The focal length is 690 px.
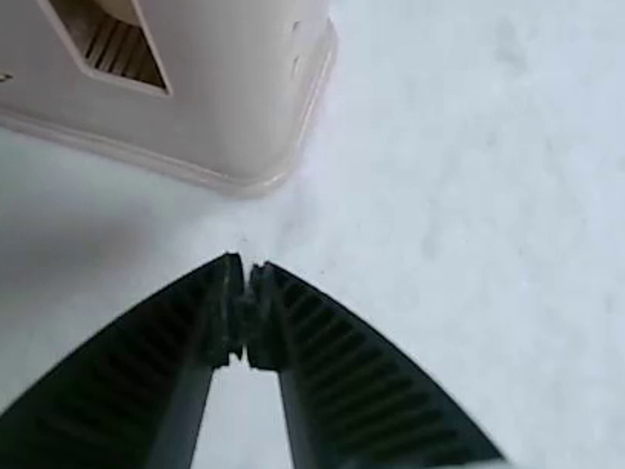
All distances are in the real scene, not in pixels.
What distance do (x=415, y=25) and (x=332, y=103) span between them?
42mm

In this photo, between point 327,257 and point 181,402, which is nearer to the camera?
point 181,402

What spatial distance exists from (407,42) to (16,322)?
15.4cm

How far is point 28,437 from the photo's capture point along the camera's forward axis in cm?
8.8

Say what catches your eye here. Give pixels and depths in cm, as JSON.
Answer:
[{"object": "basket", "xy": [240, 23], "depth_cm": 13.8}]

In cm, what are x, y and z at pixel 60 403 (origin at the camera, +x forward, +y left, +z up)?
(9.5, 3.4, -2.3)

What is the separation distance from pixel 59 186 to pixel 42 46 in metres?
0.065

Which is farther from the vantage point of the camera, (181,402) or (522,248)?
(522,248)

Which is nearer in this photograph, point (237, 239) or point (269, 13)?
point (269, 13)

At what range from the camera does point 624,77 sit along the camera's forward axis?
0.752 ft

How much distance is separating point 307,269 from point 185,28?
0.092 meters

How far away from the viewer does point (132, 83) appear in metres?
0.170

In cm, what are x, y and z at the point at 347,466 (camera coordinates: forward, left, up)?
(8.8, -0.4, -2.9)

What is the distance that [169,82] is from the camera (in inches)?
6.42

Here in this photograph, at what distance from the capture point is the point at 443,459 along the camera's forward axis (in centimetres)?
8.7

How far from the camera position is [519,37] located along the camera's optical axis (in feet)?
0.769

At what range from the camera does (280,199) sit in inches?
8.51

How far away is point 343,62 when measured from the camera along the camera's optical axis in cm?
23.3
